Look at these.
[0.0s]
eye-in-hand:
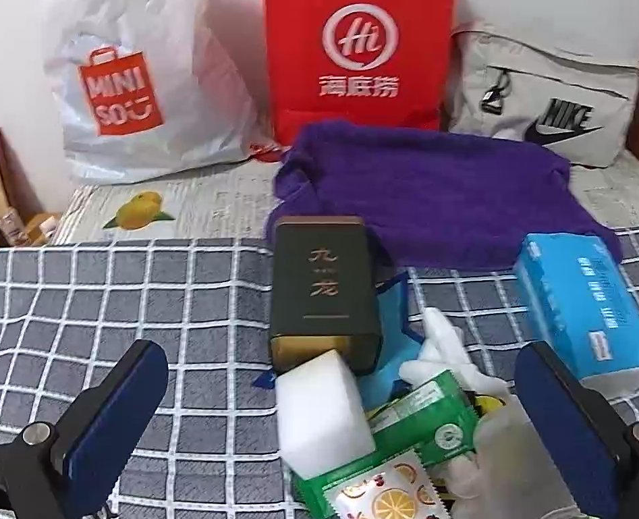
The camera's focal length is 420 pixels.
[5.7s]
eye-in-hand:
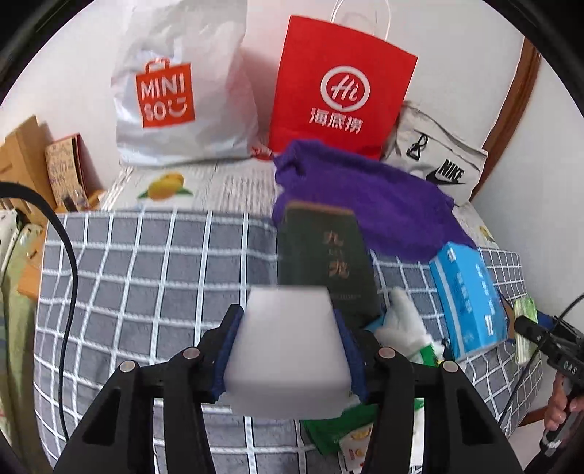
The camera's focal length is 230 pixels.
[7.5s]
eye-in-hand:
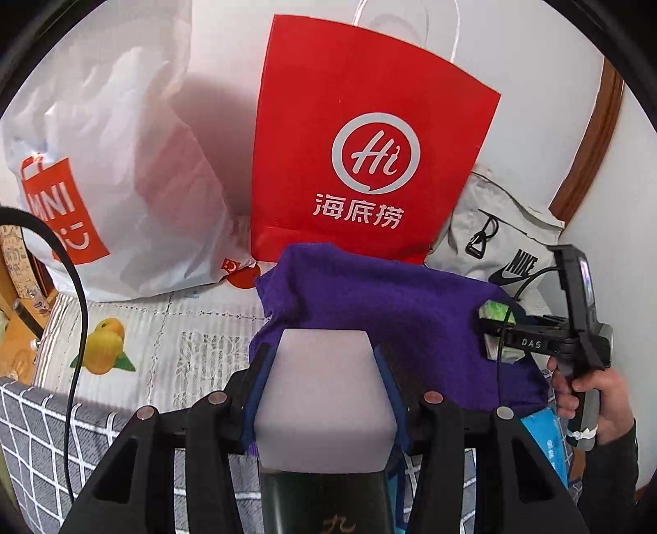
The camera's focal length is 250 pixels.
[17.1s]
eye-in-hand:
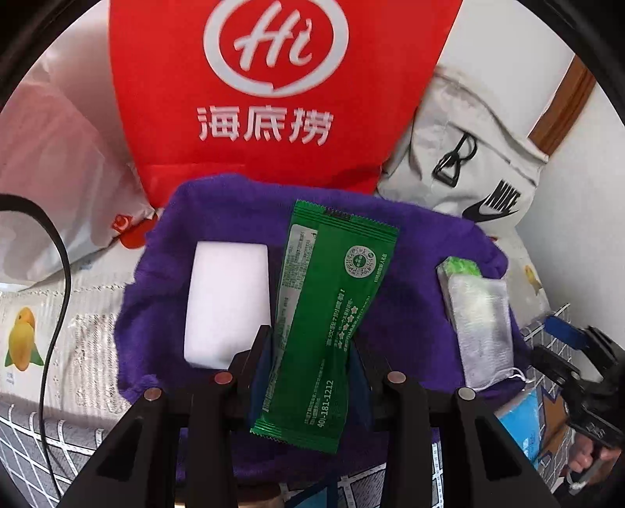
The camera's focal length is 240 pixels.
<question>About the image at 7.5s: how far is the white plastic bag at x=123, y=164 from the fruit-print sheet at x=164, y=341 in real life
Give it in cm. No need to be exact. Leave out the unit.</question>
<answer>17</answer>
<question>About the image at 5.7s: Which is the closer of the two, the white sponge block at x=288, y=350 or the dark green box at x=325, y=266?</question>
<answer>white sponge block</answer>
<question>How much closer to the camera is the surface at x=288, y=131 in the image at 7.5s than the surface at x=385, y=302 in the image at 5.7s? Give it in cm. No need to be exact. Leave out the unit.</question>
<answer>5</answer>
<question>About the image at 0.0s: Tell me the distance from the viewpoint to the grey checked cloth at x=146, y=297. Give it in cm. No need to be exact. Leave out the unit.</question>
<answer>36</answer>
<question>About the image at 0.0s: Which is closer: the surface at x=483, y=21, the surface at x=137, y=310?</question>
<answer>surface at x=137, y=310</answer>
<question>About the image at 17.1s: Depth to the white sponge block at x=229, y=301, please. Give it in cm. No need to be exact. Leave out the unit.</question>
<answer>14</answer>
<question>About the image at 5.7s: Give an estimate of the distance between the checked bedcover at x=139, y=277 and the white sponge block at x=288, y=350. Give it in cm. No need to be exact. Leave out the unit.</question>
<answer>19</answer>
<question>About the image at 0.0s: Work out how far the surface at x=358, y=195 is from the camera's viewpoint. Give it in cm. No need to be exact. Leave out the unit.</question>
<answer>47</answer>
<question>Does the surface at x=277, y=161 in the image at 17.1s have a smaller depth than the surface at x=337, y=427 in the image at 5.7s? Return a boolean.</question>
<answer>False</answer>
